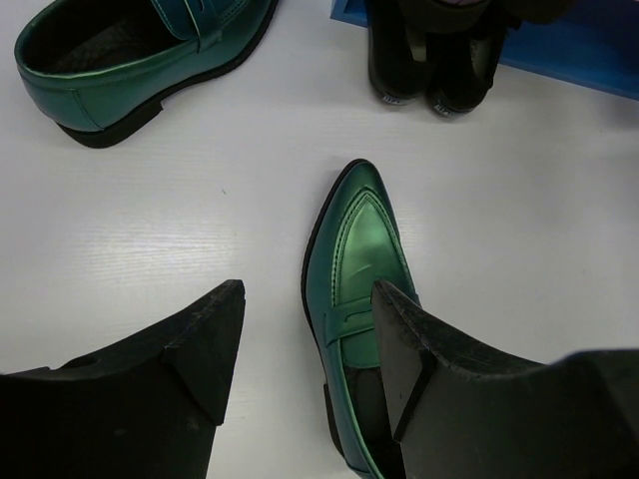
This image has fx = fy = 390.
If the dark green leather-look loafer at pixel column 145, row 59 were moved halfway toward the black shoe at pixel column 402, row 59, would it then be right of the black shoe in the camera's view?
A. yes
B. no
B
Would a gripper moving from the dark green leather-look loafer to the black shoe need to go rightward in the frame?
A. no
B. yes
B
